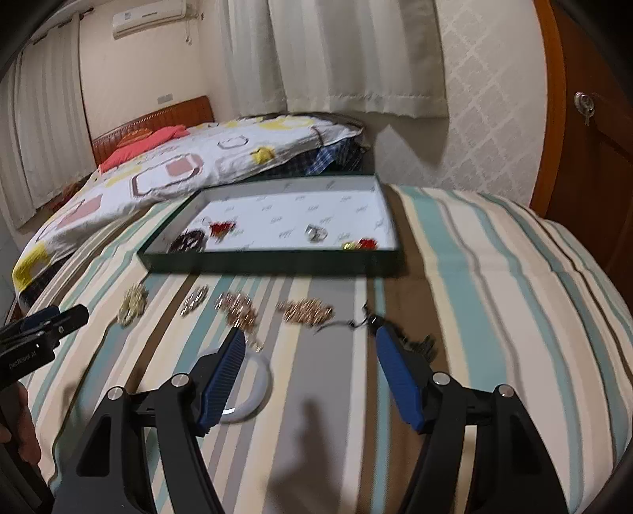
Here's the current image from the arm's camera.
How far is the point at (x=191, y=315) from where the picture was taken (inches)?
9.0 in or so.
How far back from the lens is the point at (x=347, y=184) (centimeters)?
I'd say 38.9 cm.
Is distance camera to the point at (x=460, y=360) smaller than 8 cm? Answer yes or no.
No.
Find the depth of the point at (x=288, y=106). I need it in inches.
It's about 42.6 in away.
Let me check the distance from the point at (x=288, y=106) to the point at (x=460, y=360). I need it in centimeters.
~134.7 cm
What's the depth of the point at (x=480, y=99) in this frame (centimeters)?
Estimated at 45.4 cm.
